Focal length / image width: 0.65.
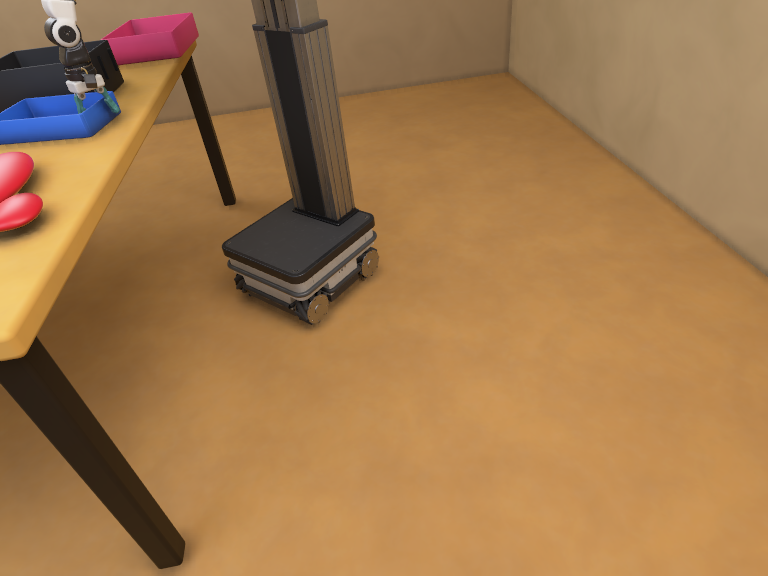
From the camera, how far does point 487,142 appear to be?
2.891 meters

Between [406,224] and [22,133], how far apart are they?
4.702ft

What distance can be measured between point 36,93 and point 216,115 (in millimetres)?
2394

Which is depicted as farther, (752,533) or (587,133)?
(587,133)

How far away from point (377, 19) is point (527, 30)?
3.315 ft

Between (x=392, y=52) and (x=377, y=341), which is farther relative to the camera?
(x=392, y=52)

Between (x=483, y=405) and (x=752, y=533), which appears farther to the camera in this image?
(x=483, y=405)

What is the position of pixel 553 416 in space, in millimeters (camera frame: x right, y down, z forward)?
(475, 360, 1428)

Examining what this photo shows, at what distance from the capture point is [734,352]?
1.544 meters

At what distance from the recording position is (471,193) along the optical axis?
2.453 m

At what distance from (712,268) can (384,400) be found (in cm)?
130.6

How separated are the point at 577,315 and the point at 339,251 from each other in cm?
84.3

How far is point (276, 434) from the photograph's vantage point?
146.9 centimetres

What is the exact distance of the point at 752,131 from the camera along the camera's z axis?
1.749m

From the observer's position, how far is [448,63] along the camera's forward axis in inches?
146.94

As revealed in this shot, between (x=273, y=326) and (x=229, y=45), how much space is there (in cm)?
247.3

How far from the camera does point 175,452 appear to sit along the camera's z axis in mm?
1454

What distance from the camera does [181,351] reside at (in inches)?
70.09

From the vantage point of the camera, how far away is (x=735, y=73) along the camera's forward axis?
5.833 feet

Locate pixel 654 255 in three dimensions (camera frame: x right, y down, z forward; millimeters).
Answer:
(1034, -124, 1947)

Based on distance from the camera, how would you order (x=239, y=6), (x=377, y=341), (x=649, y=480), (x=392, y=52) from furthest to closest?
(x=392, y=52), (x=239, y=6), (x=377, y=341), (x=649, y=480)

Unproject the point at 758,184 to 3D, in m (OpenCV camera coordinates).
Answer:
(1.297, -0.358, 1.763)

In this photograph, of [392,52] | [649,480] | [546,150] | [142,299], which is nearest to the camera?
[649,480]
